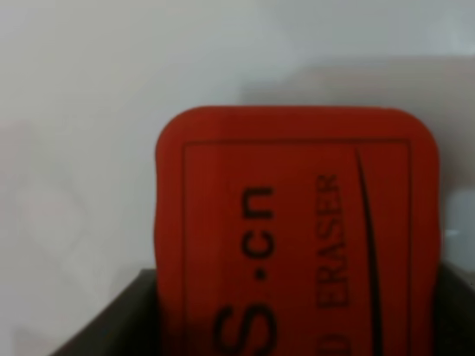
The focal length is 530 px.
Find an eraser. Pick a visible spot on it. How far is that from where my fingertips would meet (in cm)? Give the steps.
Where the fingertips would meet: at (289, 293), depth ≈ 12.0 cm
Eraser: at (298, 230), depth ≈ 11.1 cm
Forward = object depth - fingertip depth = 11.1 - 12.0 = -0.9 cm
Right of the fingertips ≈ 0.2 cm
Down from the fingertips ≈ -1.5 cm
Total distance = √(forward² + right² + down²) = √((-0.9)² + 0.2² + (-1.5)²) = 1.8 cm
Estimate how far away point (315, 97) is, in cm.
13.1
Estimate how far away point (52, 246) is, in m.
0.15
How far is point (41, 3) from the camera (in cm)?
14.2
